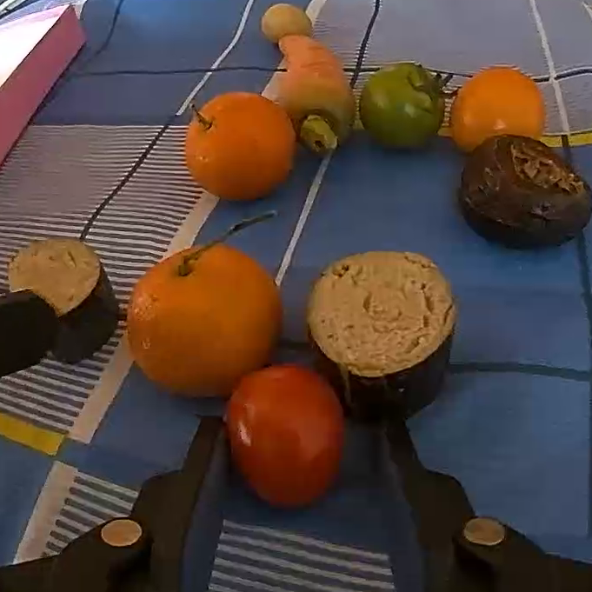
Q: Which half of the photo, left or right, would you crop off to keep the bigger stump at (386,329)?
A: Left.
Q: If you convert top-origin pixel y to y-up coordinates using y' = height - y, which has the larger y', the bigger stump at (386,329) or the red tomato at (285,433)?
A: The bigger stump.
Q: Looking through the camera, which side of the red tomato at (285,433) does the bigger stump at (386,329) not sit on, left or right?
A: Left.
